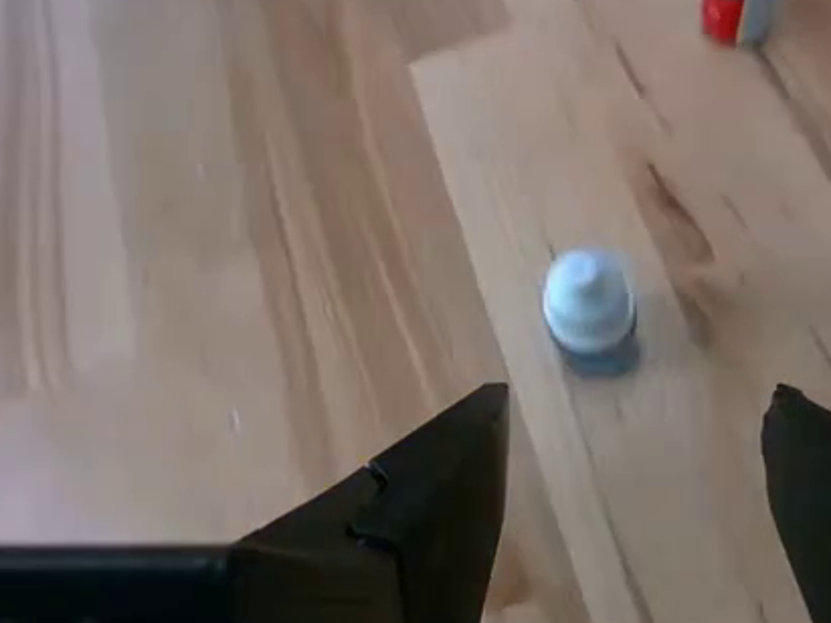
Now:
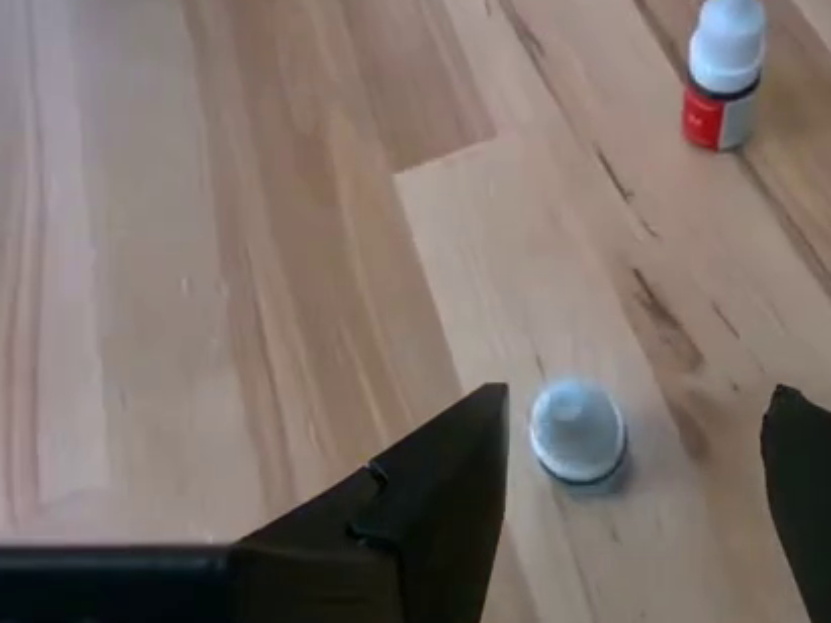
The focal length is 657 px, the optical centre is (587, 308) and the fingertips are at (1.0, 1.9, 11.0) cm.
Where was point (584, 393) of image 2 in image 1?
[595, 263]
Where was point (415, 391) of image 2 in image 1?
[431, 283]
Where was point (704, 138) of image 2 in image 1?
[723, 33]
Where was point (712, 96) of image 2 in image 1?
out of view
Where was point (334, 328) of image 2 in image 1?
[351, 217]
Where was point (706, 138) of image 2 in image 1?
[725, 33]
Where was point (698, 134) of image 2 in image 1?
[717, 29]
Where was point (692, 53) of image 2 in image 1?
out of view
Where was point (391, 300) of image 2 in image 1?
[407, 191]
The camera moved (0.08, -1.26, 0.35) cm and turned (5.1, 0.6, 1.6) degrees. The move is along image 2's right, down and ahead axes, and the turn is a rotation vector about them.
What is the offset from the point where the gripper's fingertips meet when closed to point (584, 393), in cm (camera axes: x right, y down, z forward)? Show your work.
Same point in image 1: (595, 263)
Lens distortion: small
Corrected for the turn = (595, 263) rotated by (-5.1, -0.6, -1.6) degrees = (588, 321)
Parallax in y = 321 - 393 = -72 px
Pixels from centre = 321 - 308 = 13 px
Depth = (focal length * move down - pixels from centre * move ahead) / parallax = (657 * (-1.26) - 13 * 0.35) / (-72) = (-827.82 - 4.55) / (-72) = -832.37 / (-72) = 11.6 cm
Right of the camera = (x - centre x) * depth / focal length = (584 - 587) * 11.6 / 657 = -0.1 cm
Down from the camera = (y - centre y) * depth / focal length = (393 - 308) * 11.6 / 657 = 1.5 cm
From the fingertips = (right, down, depth) - fingertips = (-0.1, 1.5, 11.6) - (1.0, 1.9, 11.0) = (-1.1, -0.4, 0.6) cm
Between the fingers? maybe
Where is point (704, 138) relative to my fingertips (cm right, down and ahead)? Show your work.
Same point in image 1: (723, 33)
Lens distortion: small
Corrected for the turn = (723, 33) rotated by (-5.1, -0.6, -1.6) degrees = (705, 96)
Parallax in y = 96 - 138 = -42 px
Pixels from centre = 96 - 308 = -212 px
Depth = (focal length * move down - pixels from centre * move ahead) / parallax = (657 * (-1.26) - (-212) * 0.35) / (-42) = (-827.82 - (-74.2)) / (-42) = -753.62 / (-42) = 17.9 cm
Right of the camera = (x - centre x) * depth / focal length = (704 - 587) * 17.9 / 657 = 3.2 cm
Down from the camera = (y - centre y) * depth / focal length = (138 - 308) * 17.9 / 657 = -4.6 cm
From the fingertips = (right, down, depth) - fingertips = (3.2, -4.6, 17.9) - (1.0, 1.9, 11.0) = (2.2, -6.5, 6.9) cm
Between the fingers? no
